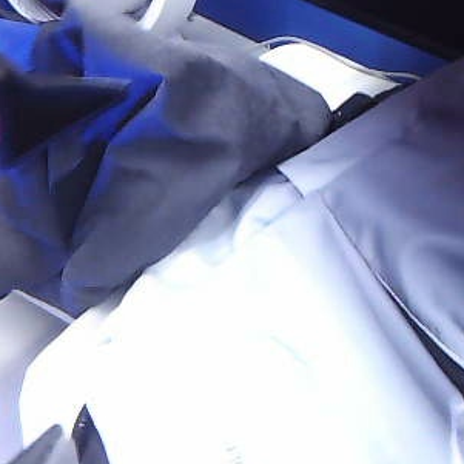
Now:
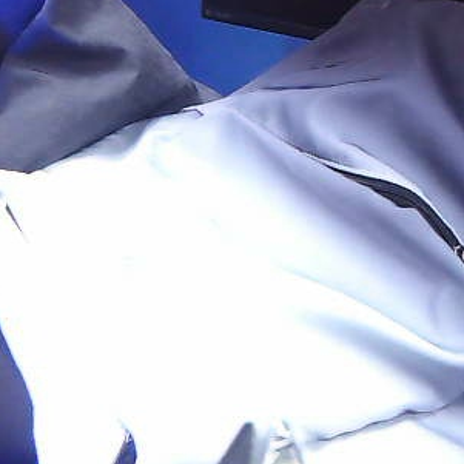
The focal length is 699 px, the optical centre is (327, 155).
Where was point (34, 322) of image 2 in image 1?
out of view
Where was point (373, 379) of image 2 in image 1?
out of view
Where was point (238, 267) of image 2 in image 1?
out of view
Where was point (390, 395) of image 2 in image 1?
out of view
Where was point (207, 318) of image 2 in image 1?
out of view
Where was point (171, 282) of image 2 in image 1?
out of view
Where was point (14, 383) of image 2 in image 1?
out of view
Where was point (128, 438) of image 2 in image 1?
out of view
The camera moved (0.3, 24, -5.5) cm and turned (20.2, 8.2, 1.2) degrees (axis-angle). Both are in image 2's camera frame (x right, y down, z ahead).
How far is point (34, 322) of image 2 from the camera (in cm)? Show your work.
In image 1: out of view, so can't triangulate
Depth ≈ 31.7 cm
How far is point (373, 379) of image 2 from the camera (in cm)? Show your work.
In image 1: out of view, so can't triangulate
Depth ≈ 31.9 cm
